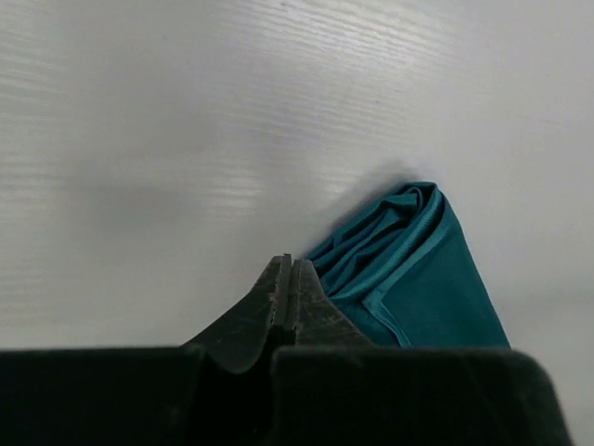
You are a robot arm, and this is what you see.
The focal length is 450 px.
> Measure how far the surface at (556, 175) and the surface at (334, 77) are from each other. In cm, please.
Roughly 17.0 centimetres.
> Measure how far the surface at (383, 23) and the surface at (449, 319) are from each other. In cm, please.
Roughly 17.5 centimetres.
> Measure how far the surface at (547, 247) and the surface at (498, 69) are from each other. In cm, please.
Roughly 14.0 centimetres.
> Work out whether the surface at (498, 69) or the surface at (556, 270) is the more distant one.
The more distant is the surface at (556, 270).
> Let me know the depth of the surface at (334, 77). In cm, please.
Looks like 19.9 centimetres.
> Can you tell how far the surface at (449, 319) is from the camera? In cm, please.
27.2 centimetres or so.
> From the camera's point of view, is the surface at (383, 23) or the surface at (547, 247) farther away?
The surface at (547, 247) is the farther one.
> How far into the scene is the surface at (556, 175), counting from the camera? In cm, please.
The surface at (556, 175) sits about 27.6 centimetres away.
